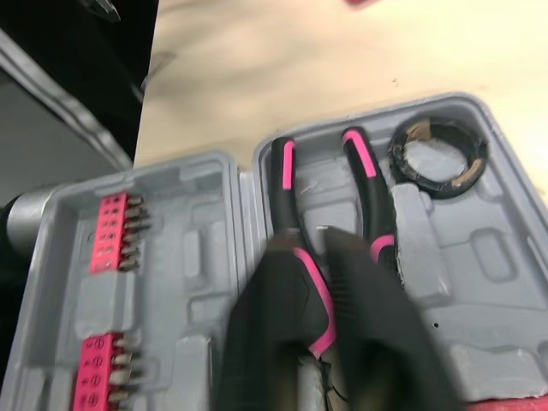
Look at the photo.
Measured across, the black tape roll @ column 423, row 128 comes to 0.04m.
